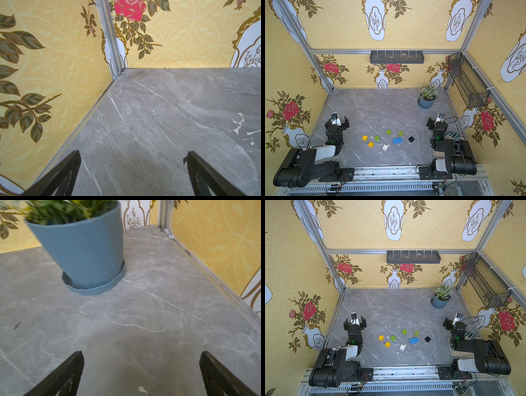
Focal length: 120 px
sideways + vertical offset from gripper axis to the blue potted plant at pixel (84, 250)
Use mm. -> left by 79 mm and up by 55 mm
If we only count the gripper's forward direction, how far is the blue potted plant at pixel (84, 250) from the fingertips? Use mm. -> 112 mm
